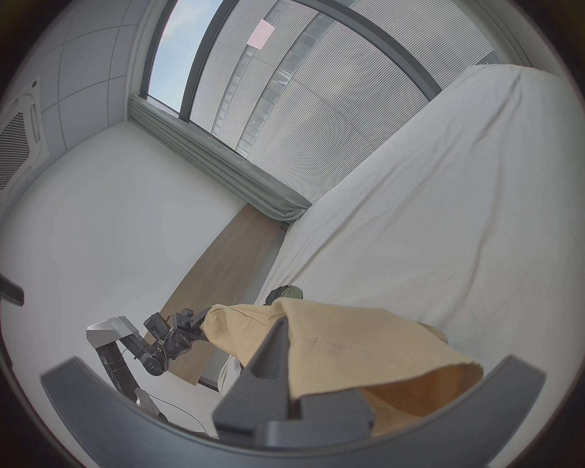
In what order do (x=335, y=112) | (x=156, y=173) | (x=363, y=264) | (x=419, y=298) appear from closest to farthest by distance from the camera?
(x=419, y=298)
(x=363, y=264)
(x=335, y=112)
(x=156, y=173)

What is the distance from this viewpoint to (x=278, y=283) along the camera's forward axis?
85.5 centimetres

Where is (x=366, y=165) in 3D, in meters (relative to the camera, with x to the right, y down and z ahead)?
(0.456, -0.420, 0.861)

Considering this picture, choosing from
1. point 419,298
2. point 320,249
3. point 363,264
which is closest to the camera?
point 419,298

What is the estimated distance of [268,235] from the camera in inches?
54.77

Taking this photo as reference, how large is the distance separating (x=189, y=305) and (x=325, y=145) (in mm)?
1463

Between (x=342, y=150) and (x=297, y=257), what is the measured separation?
0.877 metres

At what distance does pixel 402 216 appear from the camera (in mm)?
386

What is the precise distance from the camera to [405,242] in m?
0.332

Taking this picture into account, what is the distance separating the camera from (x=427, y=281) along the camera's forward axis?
23.2cm

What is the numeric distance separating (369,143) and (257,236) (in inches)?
45.81

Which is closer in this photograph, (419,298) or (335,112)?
(419,298)

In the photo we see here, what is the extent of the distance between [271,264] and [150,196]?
3.869 ft

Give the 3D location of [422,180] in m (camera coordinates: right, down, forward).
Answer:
(0.397, -0.163, 0.378)

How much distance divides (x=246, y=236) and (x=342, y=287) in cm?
101.0

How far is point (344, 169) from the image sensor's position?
118.3cm

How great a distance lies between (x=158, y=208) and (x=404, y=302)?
1530mm

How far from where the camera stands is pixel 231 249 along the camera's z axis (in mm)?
1162

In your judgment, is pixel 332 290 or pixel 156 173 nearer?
pixel 332 290

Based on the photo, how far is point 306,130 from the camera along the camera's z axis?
1070 millimetres

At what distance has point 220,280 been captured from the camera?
100.5 centimetres

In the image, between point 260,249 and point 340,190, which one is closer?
point 340,190

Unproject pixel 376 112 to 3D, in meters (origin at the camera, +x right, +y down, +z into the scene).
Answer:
(0.580, -0.836, 0.836)
